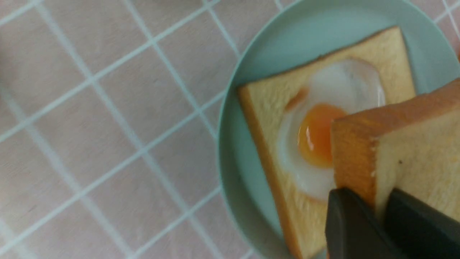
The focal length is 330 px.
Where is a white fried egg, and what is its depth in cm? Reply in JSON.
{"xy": [342, 91], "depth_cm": 21.4}
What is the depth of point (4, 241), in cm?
18.3
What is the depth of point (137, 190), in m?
0.203
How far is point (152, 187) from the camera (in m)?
0.206
